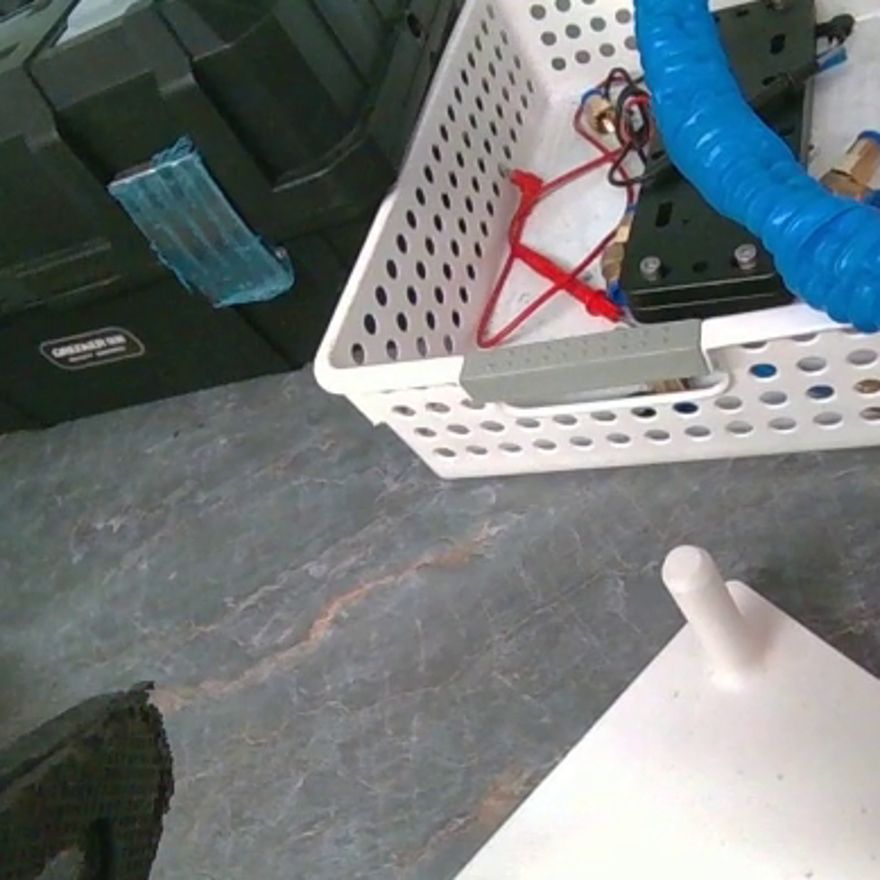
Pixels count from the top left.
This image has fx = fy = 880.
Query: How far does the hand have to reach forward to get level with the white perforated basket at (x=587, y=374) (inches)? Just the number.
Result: 6.8
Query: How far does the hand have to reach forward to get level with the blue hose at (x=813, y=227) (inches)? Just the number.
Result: 6.0
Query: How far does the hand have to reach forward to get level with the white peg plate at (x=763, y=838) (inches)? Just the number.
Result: 3.4
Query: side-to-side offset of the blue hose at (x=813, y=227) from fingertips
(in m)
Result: right by 0.067
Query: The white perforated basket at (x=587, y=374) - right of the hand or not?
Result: yes
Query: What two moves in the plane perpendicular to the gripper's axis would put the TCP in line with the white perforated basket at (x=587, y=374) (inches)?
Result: right by 0.5 / down by 1.3
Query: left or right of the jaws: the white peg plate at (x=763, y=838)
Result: right
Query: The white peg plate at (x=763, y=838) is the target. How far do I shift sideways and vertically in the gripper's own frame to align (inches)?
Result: right by 2.3 / down by 5.0
